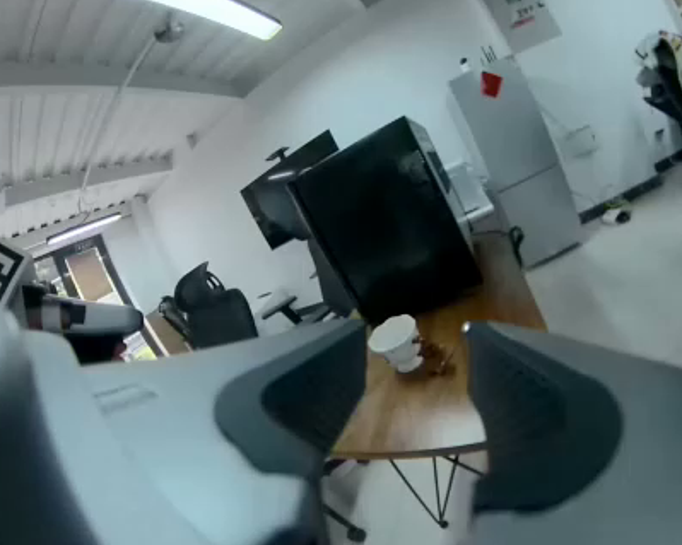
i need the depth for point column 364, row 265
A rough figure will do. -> The depth is 689 millimeters.
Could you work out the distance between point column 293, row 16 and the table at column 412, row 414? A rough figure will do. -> Roughly 2832 millimeters.
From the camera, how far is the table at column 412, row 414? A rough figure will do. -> 434 millimeters or so.
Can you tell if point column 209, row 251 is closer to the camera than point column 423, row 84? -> no
